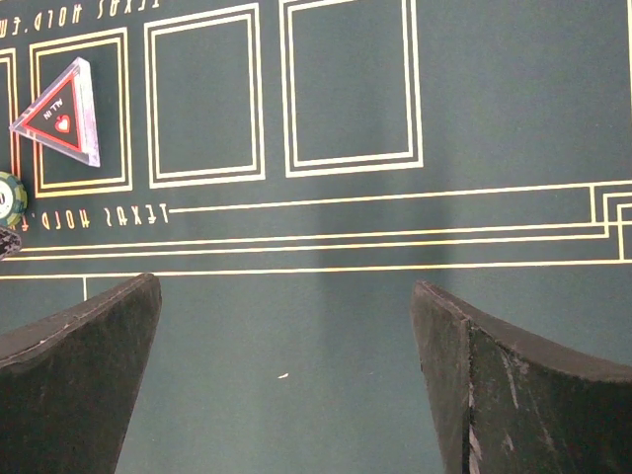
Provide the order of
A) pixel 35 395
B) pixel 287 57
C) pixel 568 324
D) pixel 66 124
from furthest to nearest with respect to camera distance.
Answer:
pixel 66 124 → pixel 287 57 → pixel 568 324 → pixel 35 395

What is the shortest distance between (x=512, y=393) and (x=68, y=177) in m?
0.297

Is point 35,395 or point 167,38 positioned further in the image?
point 167,38

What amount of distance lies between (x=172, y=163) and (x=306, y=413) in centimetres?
17.5

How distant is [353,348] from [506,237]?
10.3 cm

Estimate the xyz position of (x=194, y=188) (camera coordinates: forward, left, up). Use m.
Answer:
(0.264, 0.077, 0.031)

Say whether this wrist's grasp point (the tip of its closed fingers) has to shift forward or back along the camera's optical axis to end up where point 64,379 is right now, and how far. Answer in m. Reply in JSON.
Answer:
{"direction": "back", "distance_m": 0.061}

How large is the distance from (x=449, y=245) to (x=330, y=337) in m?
0.085

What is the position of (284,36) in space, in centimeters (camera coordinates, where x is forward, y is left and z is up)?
(25.1, 1.9, 12.0)

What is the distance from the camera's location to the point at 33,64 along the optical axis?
28.7cm

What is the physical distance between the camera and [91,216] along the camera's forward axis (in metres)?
0.279

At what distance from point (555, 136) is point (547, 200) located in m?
0.033

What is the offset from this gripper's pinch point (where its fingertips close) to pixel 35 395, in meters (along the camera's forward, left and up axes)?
(-0.071, 0.042, -0.013)

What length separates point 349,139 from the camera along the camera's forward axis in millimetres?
244

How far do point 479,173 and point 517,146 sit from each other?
2.3cm

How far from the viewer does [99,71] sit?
0.276 metres

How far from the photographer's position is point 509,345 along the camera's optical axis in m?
0.087

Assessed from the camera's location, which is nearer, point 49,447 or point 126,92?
point 49,447

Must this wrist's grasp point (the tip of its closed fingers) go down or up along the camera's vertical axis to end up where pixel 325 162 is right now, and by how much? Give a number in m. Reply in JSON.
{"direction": "up", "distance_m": 0.061}

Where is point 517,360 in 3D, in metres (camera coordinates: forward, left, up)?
(0.077, -0.036, -0.022)

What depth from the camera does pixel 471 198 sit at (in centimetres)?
23.1

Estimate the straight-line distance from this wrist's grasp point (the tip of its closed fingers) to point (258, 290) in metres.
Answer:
0.111

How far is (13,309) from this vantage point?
0.292 m

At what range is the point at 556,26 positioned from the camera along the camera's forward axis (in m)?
0.222

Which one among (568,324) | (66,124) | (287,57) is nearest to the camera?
(568,324)

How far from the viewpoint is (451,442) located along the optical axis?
109 mm
